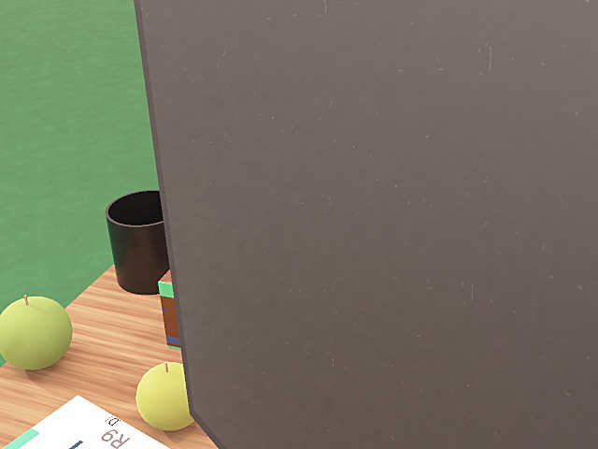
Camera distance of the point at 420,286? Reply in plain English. Maybe 11.0 inches.
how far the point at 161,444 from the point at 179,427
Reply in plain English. Approximately 1.1 inches.
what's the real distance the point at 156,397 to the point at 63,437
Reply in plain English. About 3.4 inches apart.
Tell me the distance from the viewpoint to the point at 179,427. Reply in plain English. It's roughly 28.4 inches from the lens.
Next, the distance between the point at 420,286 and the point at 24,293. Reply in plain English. Somewhere around 85.6 inches.
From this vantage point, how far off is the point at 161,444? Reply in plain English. I'd estimate 27.4 inches.
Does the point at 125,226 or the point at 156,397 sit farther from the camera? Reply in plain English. The point at 125,226 lies farther out.
